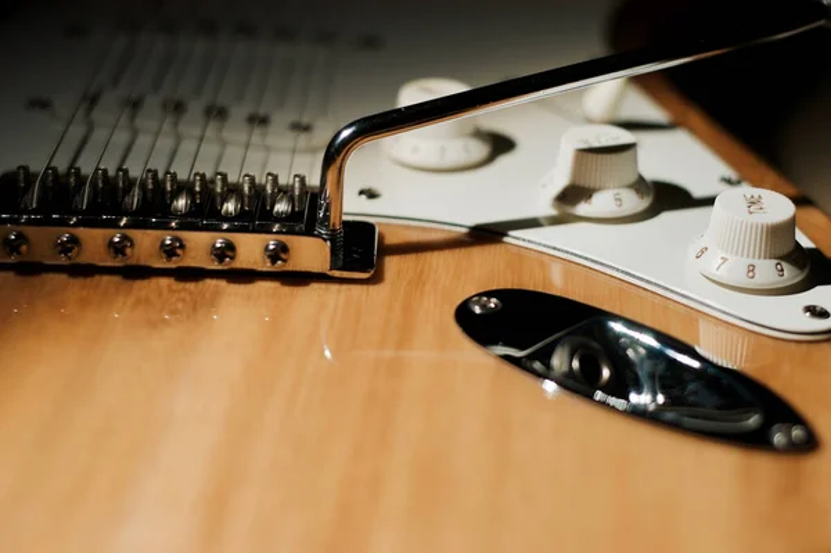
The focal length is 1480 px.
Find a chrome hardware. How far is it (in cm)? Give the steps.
Location: (630, 369)
Endpoints: (459, 305), (816, 441)
Size in pixels = sqrt((816 - 459)**2 + (441 - 305)**2) = 382 px
True size ~ 7.5 cm
Distance = focal length * true size / size in pixels = 1480 * 7.5 / 382 = 29.1 cm
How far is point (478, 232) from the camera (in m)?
0.332
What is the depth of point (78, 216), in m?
0.313
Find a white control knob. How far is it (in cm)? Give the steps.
Location: (751, 241)
Endpoints: (704, 233), (805, 252)
Size in pixels = sqrt((805 - 704)**2 + (252 - 233)**2) = 103 px
True size ~ 2.1 cm
Distance = focal length * true size / size in pixels = 1480 * 2.1 / 103 = 30.2 cm
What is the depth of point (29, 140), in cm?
35.0
